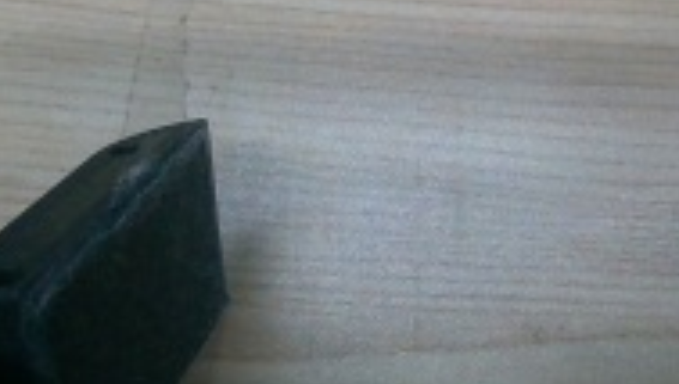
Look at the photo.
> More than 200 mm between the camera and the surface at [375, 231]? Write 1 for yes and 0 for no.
0
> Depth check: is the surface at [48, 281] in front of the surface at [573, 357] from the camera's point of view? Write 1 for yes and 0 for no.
1
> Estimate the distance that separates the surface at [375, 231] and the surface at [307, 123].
19 mm.
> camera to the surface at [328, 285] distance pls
104 mm.
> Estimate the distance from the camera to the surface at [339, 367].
100 mm.
